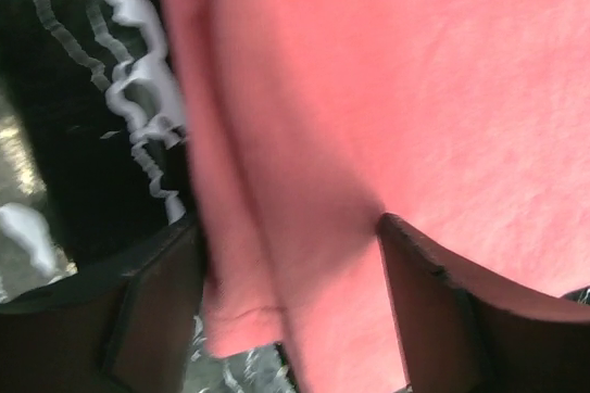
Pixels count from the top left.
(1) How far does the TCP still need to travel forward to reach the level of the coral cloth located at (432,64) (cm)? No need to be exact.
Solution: 4
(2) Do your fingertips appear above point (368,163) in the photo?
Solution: no
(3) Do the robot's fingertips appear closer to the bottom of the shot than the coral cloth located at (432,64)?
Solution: yes
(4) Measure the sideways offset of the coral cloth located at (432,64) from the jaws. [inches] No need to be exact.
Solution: 2 to the right
